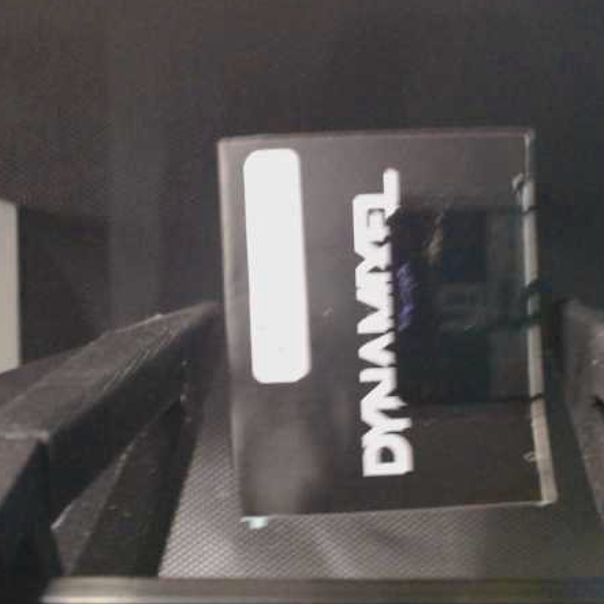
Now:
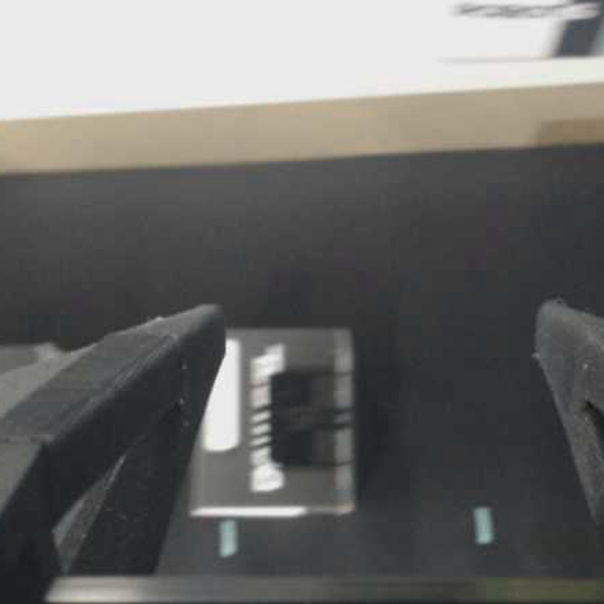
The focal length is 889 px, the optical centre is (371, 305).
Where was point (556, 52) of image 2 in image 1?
out of view
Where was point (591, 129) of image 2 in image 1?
out of view
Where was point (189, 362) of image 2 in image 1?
on the gripper
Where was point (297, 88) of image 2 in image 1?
out of view
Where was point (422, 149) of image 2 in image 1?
out of view
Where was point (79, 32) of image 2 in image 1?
out of view
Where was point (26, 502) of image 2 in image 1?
on the gripper
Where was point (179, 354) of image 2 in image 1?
on the gripper
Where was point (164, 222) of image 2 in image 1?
out of view
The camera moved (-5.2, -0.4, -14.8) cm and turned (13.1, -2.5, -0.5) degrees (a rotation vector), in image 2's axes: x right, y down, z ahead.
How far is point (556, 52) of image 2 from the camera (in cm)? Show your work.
In image 1: out of view, so can't triangulate
Depth by eye ≈ 25.0 cm
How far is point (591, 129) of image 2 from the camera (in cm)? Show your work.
In image 1: out of view, so can't triangulate
Depth by eye ≈ 34.4 cm
